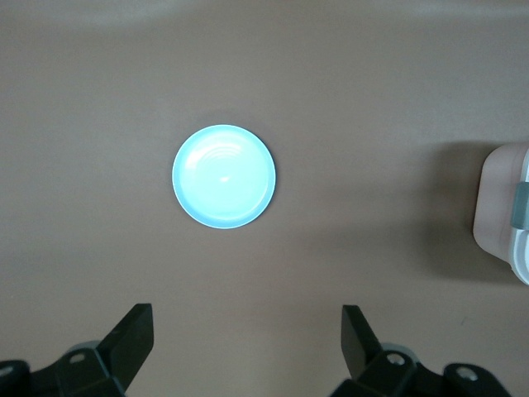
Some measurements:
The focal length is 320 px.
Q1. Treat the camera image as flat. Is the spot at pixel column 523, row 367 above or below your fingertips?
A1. below

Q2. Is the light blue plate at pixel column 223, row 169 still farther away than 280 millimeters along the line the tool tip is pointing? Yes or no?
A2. yes

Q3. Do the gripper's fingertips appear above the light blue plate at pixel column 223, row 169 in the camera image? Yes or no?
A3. no

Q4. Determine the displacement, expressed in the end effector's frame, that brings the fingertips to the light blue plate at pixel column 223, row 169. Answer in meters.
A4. left by 0.070, up by 0.085 and forward by 0.427

